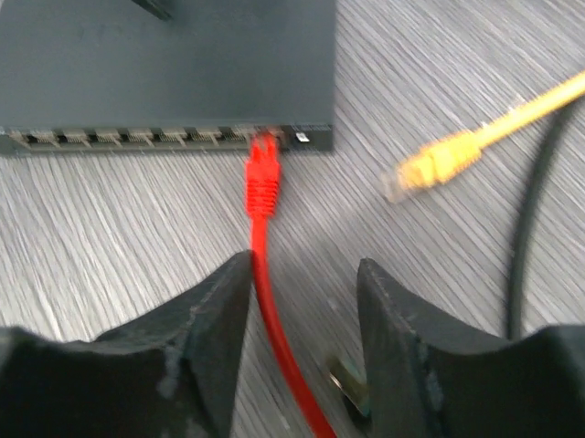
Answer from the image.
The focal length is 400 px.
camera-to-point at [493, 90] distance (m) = 0.17
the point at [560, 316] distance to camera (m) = 0.14
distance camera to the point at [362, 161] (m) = 0.17
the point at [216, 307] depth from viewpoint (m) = 0.10
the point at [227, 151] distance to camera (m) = 0.18
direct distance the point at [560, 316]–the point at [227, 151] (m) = 0.15
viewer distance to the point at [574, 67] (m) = 0.17
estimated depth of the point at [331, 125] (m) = 0.15
